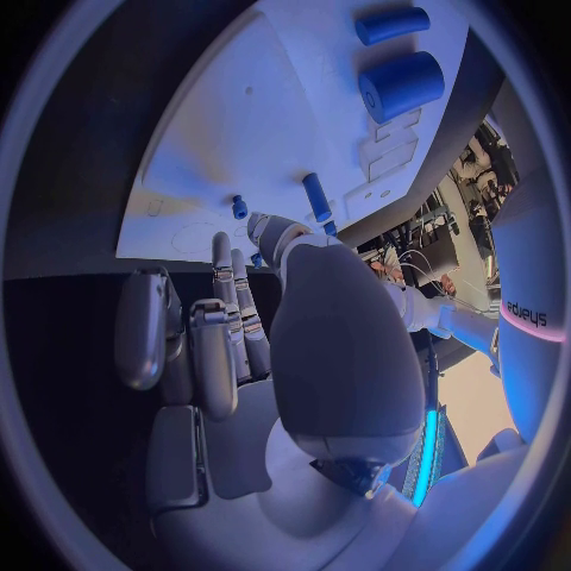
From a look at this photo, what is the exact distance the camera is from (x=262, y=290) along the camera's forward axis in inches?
20.20

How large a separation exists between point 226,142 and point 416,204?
62.6cm

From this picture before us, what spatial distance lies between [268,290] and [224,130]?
1.545 feet

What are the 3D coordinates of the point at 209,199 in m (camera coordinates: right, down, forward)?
(-0.069, -0.067, 0.139)

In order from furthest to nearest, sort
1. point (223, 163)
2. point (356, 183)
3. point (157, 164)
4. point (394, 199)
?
1. point (394, 199)
2. point (356, 183)
3. point (223, 163)
4. point (157, 164)

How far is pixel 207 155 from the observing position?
98 millimetres

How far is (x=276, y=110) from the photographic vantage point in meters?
0.086

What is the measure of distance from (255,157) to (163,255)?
160 mm

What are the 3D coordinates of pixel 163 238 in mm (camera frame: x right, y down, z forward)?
(-138, -44, 155)

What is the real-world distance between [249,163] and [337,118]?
83 millimetres

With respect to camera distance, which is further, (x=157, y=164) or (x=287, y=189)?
(x=287, y=189)

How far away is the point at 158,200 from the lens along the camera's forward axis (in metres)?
0.110

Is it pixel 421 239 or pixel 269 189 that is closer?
pixel 269 189

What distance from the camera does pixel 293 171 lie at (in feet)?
0.491

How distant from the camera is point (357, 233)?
48.1 centimetres

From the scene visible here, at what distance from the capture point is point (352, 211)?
10.72 inches

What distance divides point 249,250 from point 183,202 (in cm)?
16.1

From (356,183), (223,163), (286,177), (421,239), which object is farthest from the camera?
(421,239)

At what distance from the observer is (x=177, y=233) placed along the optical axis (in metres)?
0.161

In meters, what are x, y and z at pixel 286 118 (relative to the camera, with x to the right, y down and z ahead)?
(0.004, -0.099, 0.094)

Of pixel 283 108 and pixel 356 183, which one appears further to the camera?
pixel 356 183

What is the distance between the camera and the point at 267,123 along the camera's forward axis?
9.3 cm

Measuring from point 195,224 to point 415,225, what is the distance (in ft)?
5.335
